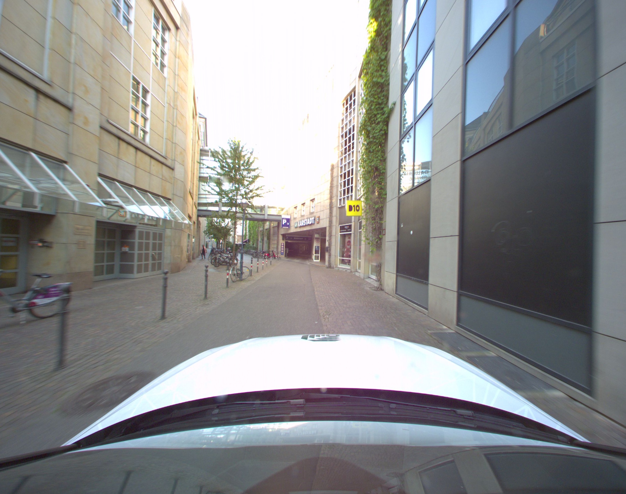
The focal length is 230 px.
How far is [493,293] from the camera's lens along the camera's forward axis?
11.3ft

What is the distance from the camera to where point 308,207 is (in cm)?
2275

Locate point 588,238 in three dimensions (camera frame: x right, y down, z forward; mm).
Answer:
(2589, -64, 2236)

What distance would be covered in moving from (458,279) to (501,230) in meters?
1.25

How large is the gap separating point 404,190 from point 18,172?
10.1 m

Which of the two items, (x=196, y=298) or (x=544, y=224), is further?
(x=196, y=298)

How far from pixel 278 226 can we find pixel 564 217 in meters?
31.0

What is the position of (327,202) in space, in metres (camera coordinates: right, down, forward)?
(0.79, -3.44, 19.16)

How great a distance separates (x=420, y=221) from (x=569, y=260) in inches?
135

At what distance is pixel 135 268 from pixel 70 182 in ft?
14.1

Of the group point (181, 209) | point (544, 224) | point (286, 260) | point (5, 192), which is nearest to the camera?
point (544, 224)

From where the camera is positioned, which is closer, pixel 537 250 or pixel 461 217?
pixel 537 250

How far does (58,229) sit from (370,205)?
10032mm

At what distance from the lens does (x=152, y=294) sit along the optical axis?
7661 mm

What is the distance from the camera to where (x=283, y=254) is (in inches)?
1256

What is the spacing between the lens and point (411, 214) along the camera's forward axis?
6.36 m

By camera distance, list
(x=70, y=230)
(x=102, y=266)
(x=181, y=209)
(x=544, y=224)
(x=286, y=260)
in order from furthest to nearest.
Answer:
(x=286, y=260) > (x=181, y=209) > (x=102, y=266) > (x=70, y=230) > (x=544, y=224)

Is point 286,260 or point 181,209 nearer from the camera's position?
point 181,209

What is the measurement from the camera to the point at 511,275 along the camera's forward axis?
3168 mm

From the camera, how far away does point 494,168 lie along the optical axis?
350 centimetres

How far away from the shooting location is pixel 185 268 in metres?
15.1

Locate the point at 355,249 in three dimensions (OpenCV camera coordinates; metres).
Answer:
(2.45, 0.23, 14.88)

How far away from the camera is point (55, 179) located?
6.07m
